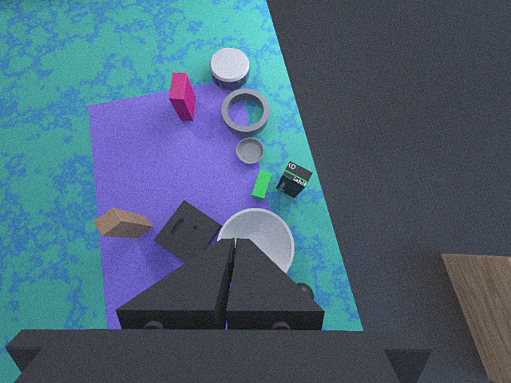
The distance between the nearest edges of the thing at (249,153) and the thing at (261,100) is 0.008 m.
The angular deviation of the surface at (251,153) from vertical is 90 deg.
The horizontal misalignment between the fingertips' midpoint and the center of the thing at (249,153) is 0.188 m.
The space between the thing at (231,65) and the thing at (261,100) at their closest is 0.016 m.
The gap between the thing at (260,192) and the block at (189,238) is 0.081 m.
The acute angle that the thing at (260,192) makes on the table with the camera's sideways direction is 72 deg.
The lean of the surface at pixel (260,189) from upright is 90 deg.
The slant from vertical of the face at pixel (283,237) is 39 deg.
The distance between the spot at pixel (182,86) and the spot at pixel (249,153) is 0.176 m.
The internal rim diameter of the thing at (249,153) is 0.054 m.
